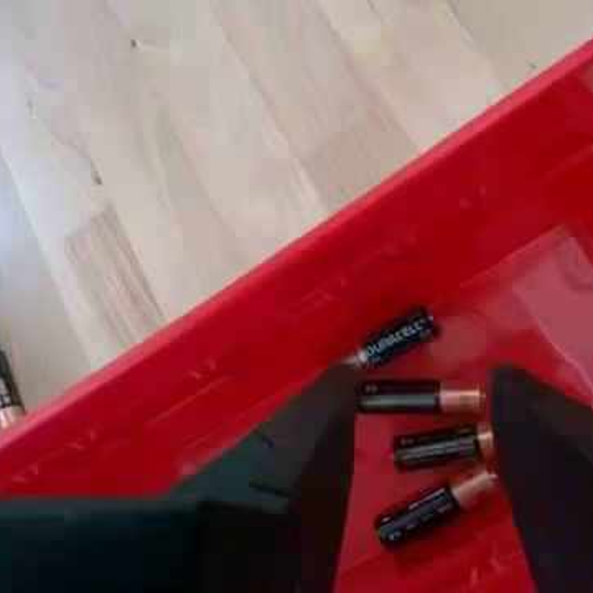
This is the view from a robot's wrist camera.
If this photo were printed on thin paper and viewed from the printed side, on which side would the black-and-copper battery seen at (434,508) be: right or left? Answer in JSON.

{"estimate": "right"}

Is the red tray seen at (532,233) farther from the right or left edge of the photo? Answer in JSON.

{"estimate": "left"}

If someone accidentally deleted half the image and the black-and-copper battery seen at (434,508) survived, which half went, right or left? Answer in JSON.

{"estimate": "left"}

